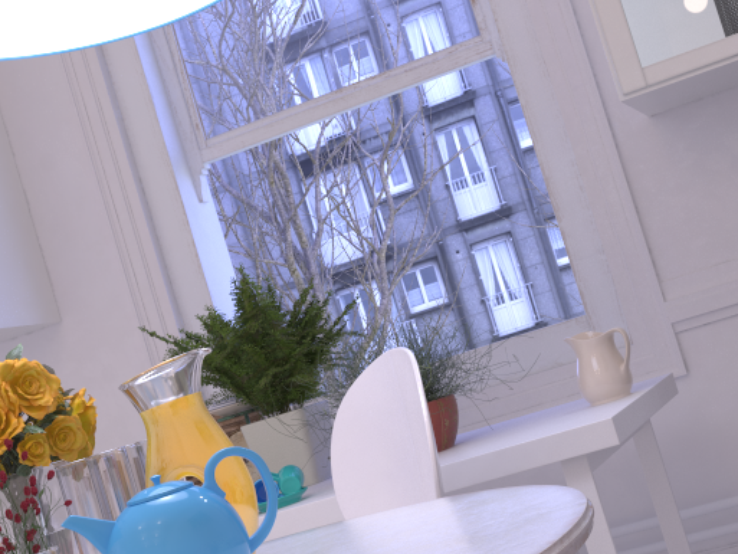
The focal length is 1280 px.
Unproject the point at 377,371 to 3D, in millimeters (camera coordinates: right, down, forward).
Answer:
(15, 158, 2131)

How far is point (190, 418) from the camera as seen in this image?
1.46 metres

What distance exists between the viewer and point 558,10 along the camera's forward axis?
3230 mm

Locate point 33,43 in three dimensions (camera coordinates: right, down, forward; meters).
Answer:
(-0.49, -0.35, 1.95)

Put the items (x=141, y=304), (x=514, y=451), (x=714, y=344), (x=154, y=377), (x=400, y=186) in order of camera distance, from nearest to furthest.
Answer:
1. (x=154, y=377)
2. (x=514, y=451)
3. (x=714, y=344)
4. (x=141, y=304)
5. (x=400, y=186)

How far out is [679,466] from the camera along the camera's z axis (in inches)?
124

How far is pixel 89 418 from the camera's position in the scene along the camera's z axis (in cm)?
163

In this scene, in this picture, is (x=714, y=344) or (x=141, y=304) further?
(x=141, y=304)

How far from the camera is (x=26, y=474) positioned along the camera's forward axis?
1560 millimetres

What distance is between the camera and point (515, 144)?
672 centimetres

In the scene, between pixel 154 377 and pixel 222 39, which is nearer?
pixel 154 377

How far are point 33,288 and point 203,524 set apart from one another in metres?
2.64

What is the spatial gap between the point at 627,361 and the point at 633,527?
73 centimetres

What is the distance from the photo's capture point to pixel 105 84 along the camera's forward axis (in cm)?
374

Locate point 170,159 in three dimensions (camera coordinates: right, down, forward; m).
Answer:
(-0.56, -0.34, 3.71)

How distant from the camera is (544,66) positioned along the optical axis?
329 centimetres

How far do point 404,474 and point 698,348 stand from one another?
1.29 meters

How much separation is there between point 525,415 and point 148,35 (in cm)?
166

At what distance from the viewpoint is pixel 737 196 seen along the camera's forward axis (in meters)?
3.09

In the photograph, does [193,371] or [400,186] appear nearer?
[193,371]

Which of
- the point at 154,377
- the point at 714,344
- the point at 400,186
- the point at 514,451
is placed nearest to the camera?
the point at 154,377

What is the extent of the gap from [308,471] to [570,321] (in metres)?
0.83

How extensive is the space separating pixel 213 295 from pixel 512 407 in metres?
0.94
